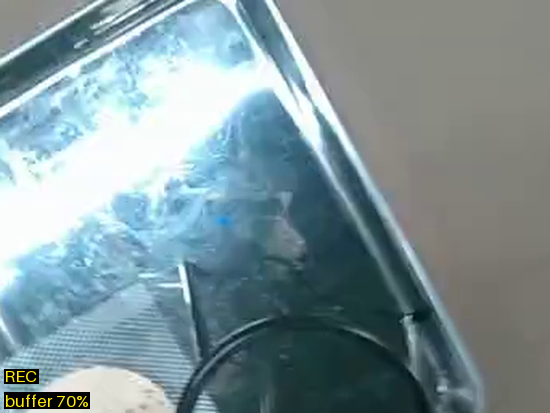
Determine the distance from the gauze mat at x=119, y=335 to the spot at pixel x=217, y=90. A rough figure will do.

13 centimetres

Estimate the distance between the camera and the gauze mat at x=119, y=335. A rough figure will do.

30 centimetres

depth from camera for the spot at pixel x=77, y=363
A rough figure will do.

29 centimetres

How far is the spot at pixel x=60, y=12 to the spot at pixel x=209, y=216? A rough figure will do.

13 centimetres

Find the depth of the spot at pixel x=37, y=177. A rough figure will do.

30 centimetres

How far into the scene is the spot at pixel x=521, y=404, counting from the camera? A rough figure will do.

32 centimetres

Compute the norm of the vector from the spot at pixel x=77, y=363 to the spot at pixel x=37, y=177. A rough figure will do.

10 centimetres

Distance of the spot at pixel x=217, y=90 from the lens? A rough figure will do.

31 centimetres

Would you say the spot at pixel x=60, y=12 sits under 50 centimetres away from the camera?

yes

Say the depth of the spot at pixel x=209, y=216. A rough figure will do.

31 centimetres

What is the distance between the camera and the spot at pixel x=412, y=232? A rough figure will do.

32 centimetres

